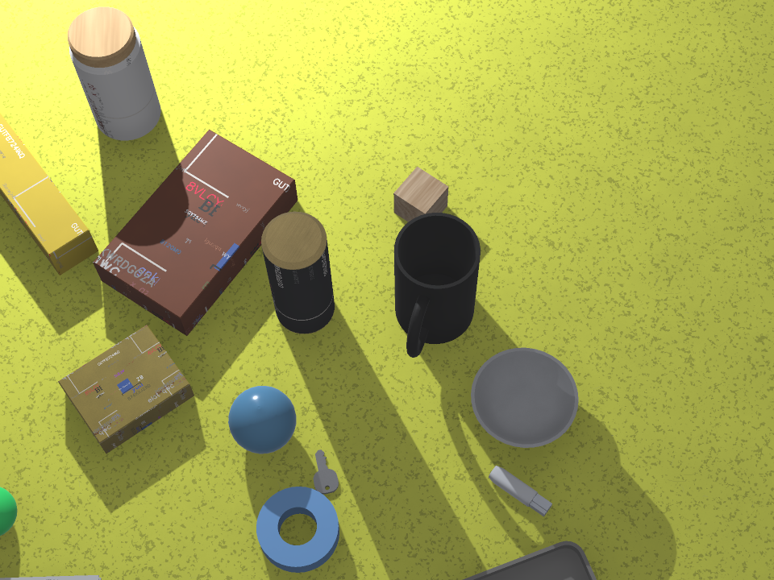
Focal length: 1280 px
Please report the distance between the lens and the plug @ (519, 490). Roughly is fine.
Approx. 1060 mm

Please report the distance between the lens and the box @ (196, 231). Roughly is fine.
Approx. 1143 mm

Please report the distance between the lens and the point at (149, 401). Roughly is fine.
Approx. 1083 mm

Please report the distance between the lens and the block @ (420, 196). Roughly is fine.
Approx. 1159 mm

Please report the distance between the lens and the point at (734, 72). Roughly is fine.
Approx. 1258 mm

Please report the distance between the lens and the point at (18, 99). Roughly is fine.
Approx. 1255 mm

Estimate how far from the lens the point at (437, 62) is. Roughly is fine.
Approx. 1268 mm

Distance from camera to the point at (319, 66) minus distance to the point at (492, 463): what is it? Roughly is fine.
Approx. 184 mm

